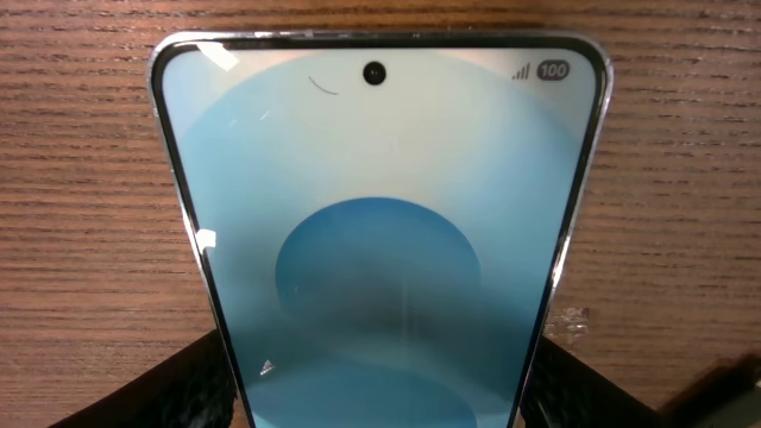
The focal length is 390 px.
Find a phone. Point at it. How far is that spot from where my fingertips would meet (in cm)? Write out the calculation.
Where the fingertips would meet: at (377, 351), depth ~ 9.5 cm
Phone: at (378, 152), depth ~ 6.4 cm
Forward = object depth - fingertip depth = 6.4 - 9.5 = -3.1 cm
Right of the fingertips ~ 0.1 cm
Down from the fingertips ~ -4.4 cm
Distance = sqrt(forward**2 + right**2 + down**2) = sqrt((-3.1)**2 + 0.1**2 + (-4.4)**2) = 5.4 cm
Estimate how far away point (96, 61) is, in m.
0.066
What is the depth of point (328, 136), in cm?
6.2
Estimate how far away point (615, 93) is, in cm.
7.0
